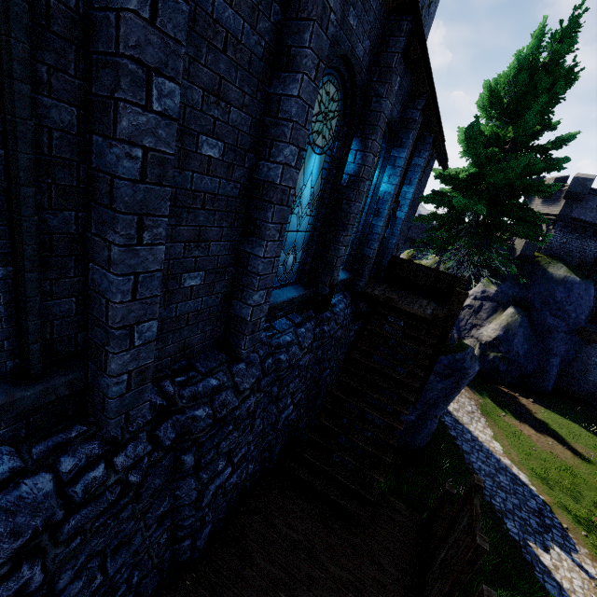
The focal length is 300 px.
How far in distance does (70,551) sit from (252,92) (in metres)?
4.94

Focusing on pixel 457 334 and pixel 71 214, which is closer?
pixel 71 214

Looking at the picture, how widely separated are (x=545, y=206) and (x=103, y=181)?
36.7 m

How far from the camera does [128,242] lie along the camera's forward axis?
91.3 inches

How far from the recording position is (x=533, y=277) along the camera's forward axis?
26.5m

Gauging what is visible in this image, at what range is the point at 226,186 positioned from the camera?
11.7ft

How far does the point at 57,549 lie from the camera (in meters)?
2.61

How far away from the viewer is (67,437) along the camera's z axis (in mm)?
2775

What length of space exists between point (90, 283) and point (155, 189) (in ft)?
3.23

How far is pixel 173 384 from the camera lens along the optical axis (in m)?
3.81

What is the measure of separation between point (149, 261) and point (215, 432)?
2787 millimetres

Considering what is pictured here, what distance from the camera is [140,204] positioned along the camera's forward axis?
2.29m

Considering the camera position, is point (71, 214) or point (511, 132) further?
point (511, 132)

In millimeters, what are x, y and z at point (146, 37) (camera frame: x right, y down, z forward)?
(-974, -1676, 1919)

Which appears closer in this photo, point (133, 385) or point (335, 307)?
point (133, 385)

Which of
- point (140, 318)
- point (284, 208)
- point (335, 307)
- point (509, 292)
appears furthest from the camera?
point (509, 292)

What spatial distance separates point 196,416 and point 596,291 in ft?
130

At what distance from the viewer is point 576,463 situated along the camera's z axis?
1744 centimetres

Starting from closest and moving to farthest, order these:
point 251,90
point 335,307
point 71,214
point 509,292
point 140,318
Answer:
point 71,214 < point 140,318 < point 251,90 < point 335,307 < point 509,292

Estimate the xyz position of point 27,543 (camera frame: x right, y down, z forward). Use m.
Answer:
(-2.13, 1.93, 2.35)

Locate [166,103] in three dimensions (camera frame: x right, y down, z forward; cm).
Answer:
(-96, -143, 218)

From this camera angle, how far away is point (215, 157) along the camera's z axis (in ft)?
10.8

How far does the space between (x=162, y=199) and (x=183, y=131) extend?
34.7 inches
